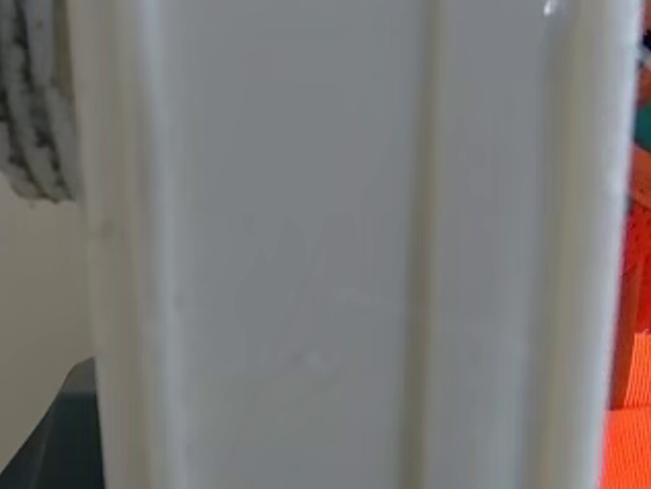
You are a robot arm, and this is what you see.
Q1. I want to know how far the point at (x=37, y=31) is from the camera. (in cm)
A1. 6.1 centimeters

Q2. I want to know how far the point at (x=68, y=87) is from the camera. (in cm)
A2. 6.1 centimeters

Q3. I want to know how far the point at (x=13, y=151) is from the camera. (in cm)
A3. 6.3 centimeters

